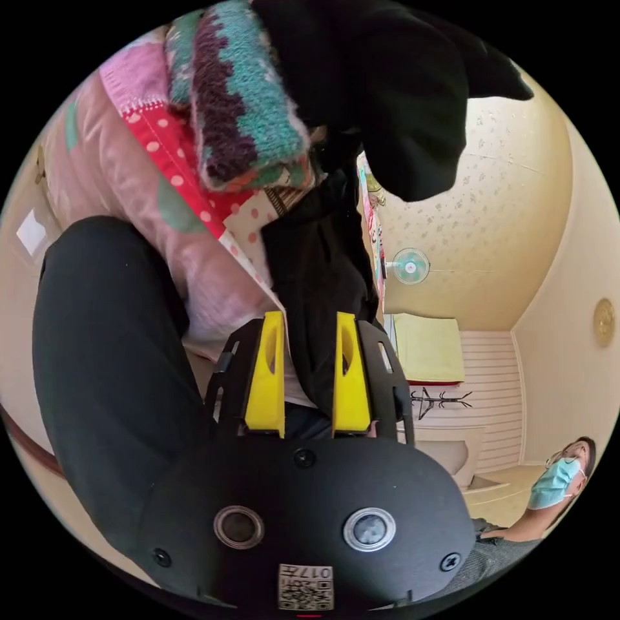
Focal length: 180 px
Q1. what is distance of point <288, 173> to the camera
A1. 150 mm

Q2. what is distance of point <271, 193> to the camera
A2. 166 mm

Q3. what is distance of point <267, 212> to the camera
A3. 165 mm

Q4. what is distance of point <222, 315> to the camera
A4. 187 mm

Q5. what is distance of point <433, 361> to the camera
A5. 2195 mm

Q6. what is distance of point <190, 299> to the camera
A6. 178 mm

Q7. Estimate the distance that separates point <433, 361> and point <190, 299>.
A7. 2801 mm

